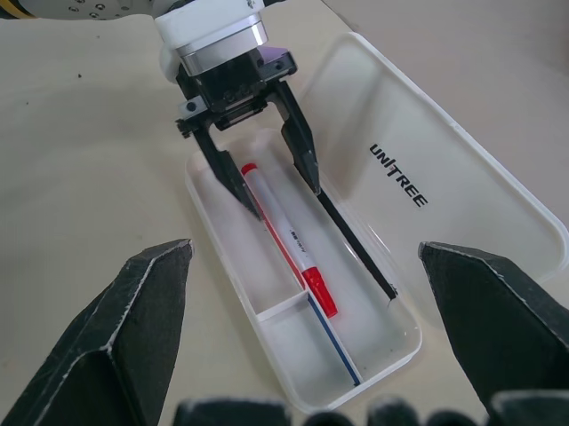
Q: Is the lid closer to the right or left edge of the photo? Answer in JSON.
A: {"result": "right"}
Q: To set a cup down right next to the lid, which side of the image should it go on, left or right? Answer in JSON.
A: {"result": "right"}
